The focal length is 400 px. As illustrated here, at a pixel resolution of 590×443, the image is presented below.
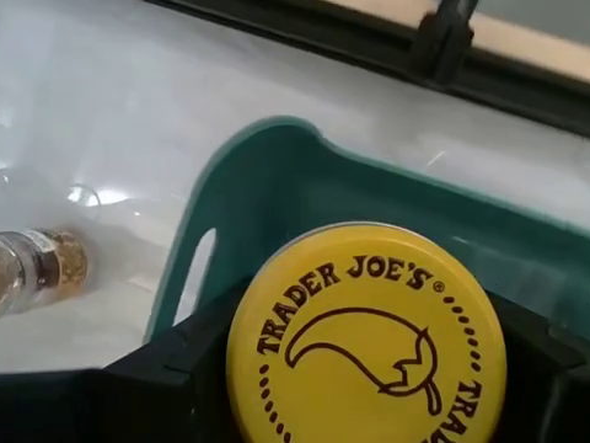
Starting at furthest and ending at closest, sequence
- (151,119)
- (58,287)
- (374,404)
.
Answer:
1. (151,119)
2. (58,287)
3. (374,404)

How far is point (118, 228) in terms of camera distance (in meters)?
0.232

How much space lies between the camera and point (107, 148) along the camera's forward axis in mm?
232

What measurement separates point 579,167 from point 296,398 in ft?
0.647

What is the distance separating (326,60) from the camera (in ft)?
0.693

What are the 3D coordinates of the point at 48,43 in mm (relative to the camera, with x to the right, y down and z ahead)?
(-143, -103, 236)

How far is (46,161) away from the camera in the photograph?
238mm

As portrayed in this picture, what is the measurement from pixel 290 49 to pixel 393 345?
7.35 inches

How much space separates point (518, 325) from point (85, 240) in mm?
231

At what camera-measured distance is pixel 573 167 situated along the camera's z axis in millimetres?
192

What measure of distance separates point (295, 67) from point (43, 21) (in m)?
0.151

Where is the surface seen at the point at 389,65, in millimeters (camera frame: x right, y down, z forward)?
(47, -77, 196)

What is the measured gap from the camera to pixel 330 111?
211 mm

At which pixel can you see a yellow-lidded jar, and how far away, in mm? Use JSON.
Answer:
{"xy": [364, 339], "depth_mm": 66}

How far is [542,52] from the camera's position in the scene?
0.189 m

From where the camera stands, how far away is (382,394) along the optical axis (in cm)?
6.6

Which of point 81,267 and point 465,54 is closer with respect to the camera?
point 465,54

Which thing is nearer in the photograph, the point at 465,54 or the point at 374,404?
the point at 374,404
